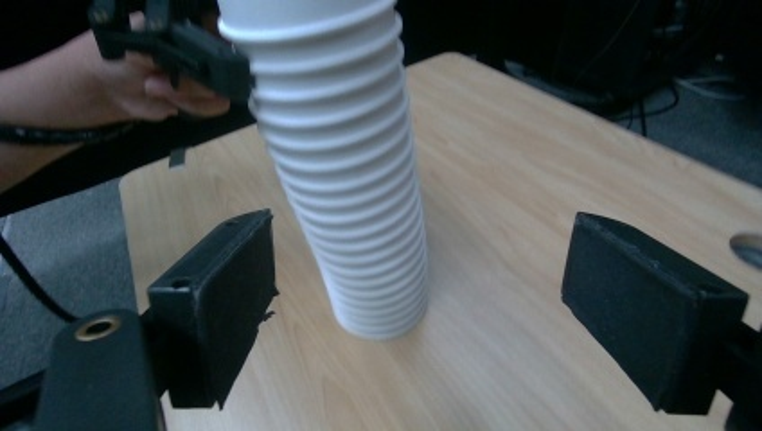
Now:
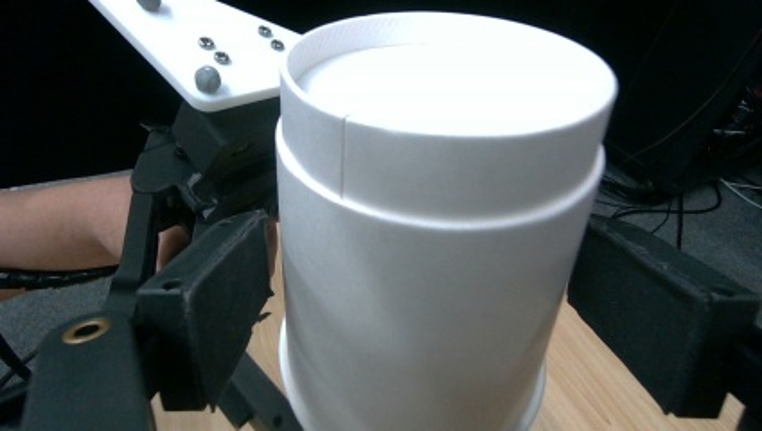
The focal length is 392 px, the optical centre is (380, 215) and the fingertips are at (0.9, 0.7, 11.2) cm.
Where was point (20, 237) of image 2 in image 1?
[30, 92]
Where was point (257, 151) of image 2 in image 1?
out of view
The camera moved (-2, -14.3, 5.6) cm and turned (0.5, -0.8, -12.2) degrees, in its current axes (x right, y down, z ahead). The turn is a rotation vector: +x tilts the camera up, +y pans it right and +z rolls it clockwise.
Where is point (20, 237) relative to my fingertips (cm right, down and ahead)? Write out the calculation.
Same point in image 1: (30, 92)
Lens distortion: small
Corrected for the turn = (30, 92) rotated by (-0.5, 0.8, 12.2) degrees = (74, 28)
Disparity in y = 28 - 237 = -209 px
Pixels from centre = 28 - 215 = -187 px
Depth = (focal length * move down - pixels from centre * move ahead) / disparity = (392 * (-14.3) - (-187) * 5.6) / (-209) = (-5605.6 - (-1047.2)) / (-209) = -4558.4 / (-209) = 21.8 cm
Right of the camera: about -20.2 cm
Down from the camera: about 1.3 cm
Offset = (right, down, depth) - fingertips = (-20.2, 1.3, 21.8) - (0.9, 0.7, 11.2) = (-21.1, 0.6, 10.6) cm
Would closing now pinch that exact spot? no
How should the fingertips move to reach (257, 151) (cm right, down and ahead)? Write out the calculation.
Same point in image 1: out of view, so can't triangulate
Depth by eye: about 14.9 cm
Right of the camera = (x - centre x) * depth / focal length = (257 - 380) * 14.9 / 392 = -4.7 cm
Down from the camera = (y - centre y) * depth / focal length = (151 - 215) * 14.9 / 392 = -2.4 cm
Offset = (right, down, depth) - fingertips = (-4.7, -2.4, 14.9) - (0.9, 0.7, 11.2) = (-5.6, -3.1, 3.7) cm
Would closing now pinch that exact spot? no
